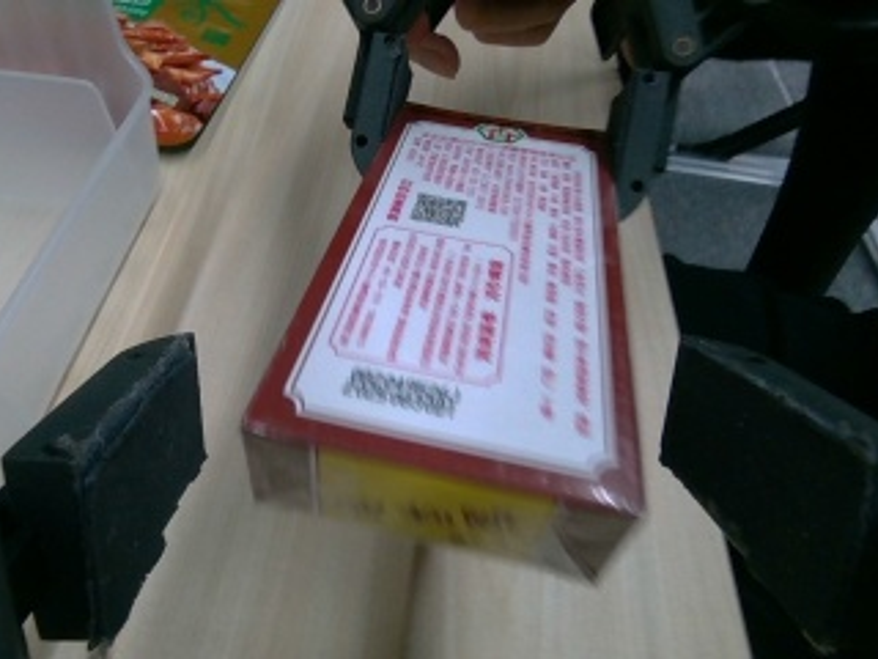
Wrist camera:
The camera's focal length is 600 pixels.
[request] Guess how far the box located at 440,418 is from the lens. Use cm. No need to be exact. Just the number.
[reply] 9
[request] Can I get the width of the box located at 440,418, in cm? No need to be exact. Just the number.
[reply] 6
